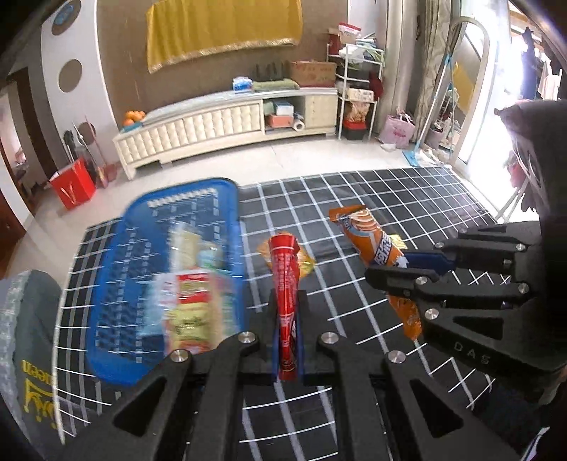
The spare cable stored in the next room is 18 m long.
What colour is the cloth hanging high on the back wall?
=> The cloth is yellow.
camera to pixel x=252, y=135 longer than camera to pixel x=319, y=308? Return a boolean.
=> true
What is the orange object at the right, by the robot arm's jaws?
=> A snack packet
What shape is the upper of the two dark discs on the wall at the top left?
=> It is round.
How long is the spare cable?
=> 18 m
